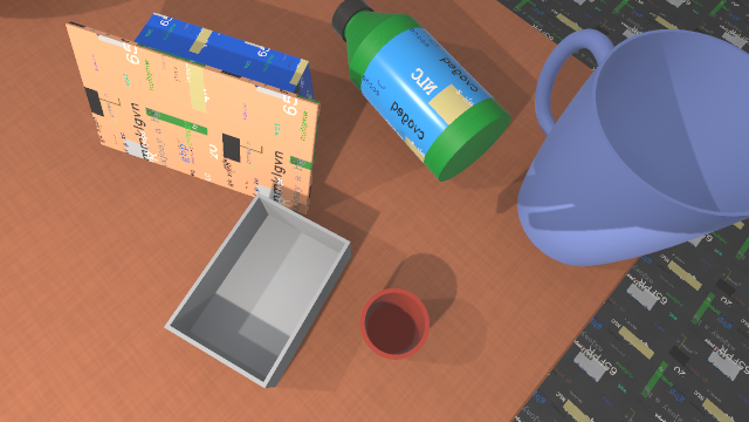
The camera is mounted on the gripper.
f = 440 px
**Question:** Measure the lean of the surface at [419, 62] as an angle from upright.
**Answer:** 83 deg

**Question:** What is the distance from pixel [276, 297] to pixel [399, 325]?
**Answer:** 79 mm

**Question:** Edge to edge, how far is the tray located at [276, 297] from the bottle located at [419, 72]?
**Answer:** 72 mm

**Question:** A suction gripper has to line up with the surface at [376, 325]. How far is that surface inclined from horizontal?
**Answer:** 0 deg

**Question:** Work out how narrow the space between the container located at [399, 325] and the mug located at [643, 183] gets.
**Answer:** 89 mm

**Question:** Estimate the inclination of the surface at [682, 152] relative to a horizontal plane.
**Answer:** 86 deg

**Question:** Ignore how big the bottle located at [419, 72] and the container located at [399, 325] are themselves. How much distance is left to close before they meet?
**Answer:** 78 mm

